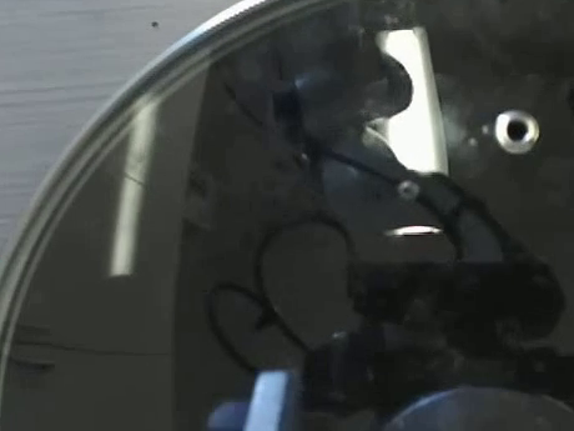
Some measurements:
The depth of the surface at (127, 165) is 23 centimeters.
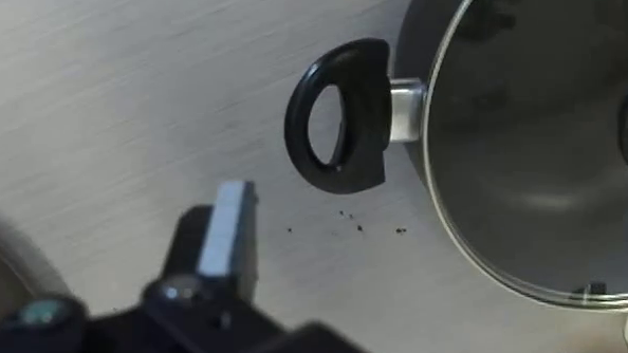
The depth of the surface at (458, 2) is 38 centimeters.
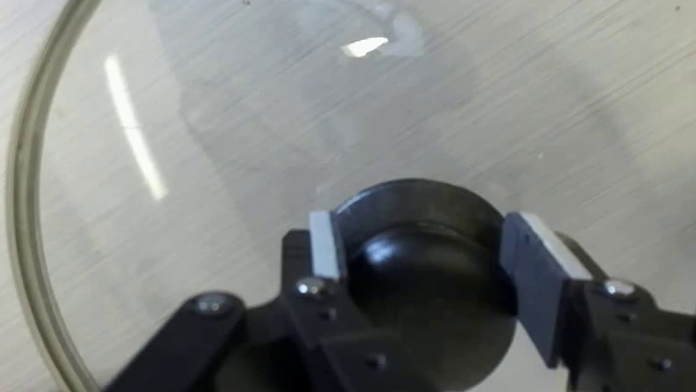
The depth of the surface at (24, 251) is 21 centimeters.
